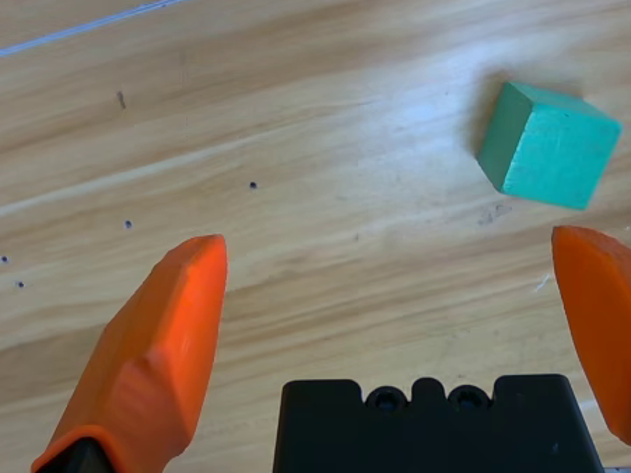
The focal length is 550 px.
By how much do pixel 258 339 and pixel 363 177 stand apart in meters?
0.113

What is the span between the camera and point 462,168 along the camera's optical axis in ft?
0.866

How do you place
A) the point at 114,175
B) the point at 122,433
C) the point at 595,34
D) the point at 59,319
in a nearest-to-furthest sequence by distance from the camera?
1. the point at 122,433
2. the point at 595,34
3. the point at 114,175
4. the point at 59,319

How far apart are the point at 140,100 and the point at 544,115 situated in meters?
0.175

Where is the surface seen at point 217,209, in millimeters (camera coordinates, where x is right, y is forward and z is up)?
(-48, 278, 14)

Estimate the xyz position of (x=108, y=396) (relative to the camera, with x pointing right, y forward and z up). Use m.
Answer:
(-0.032, 0.088, -0.025)

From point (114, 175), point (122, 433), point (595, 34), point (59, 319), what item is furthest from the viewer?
point (59, 319)

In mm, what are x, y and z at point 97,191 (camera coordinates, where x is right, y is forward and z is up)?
(-106, 275, 22)

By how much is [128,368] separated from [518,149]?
177 mm

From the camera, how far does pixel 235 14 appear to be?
23.5 cm

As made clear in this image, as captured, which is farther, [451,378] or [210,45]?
[451,378]

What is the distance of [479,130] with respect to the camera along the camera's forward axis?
0.837ft

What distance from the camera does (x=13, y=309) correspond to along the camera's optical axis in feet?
1.013

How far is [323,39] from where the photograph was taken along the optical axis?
0.238 metres

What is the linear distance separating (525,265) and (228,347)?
0.171 meters

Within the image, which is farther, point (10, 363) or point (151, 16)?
point (10, 363)

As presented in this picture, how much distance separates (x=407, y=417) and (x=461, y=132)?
20.5 centimetres

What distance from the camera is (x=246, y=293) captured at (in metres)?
0.301

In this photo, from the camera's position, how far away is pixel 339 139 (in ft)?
0.850

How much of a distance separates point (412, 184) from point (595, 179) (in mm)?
84

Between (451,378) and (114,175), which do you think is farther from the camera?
(451,378)

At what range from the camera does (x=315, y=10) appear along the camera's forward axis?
23.3 cm

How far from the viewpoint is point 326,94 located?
0.249 m
